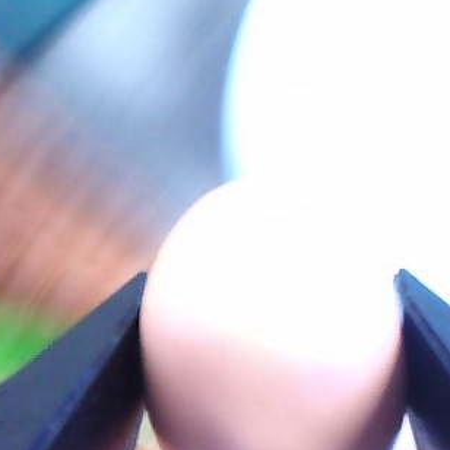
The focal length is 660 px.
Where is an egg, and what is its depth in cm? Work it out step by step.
Location: (272, 307)
Edge pixels: (140, 330), (399, 330)
Apparent size = 399 - 140 = 259 px
Actual size ≈ 4.0 cm
Distance = focal length · actual size / apparent size = 660 · 4.0 / 259 = 10.2 cm
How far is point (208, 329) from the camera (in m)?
0.095
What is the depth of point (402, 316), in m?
0.110
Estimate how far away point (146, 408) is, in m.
0.101
